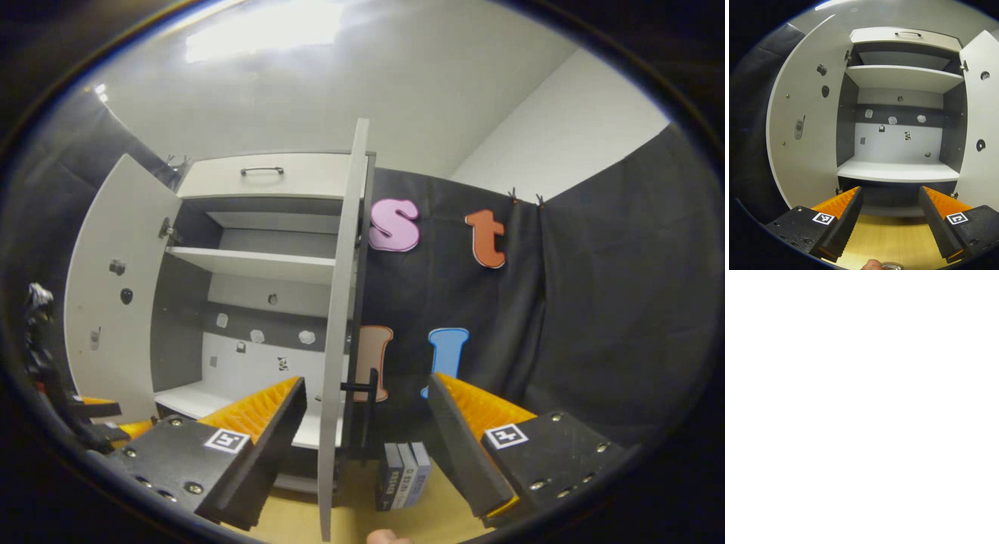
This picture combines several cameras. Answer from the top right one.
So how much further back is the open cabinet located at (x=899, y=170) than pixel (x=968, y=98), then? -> About 156 mm
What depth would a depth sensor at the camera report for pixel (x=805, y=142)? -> About 247 mm
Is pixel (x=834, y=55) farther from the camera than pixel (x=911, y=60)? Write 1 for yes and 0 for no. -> 0
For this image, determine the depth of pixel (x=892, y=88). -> About 589 mm
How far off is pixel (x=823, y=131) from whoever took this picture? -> About 324 mm
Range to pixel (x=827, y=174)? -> About 337 mm
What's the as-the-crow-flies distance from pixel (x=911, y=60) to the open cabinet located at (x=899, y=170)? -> About 624 mm
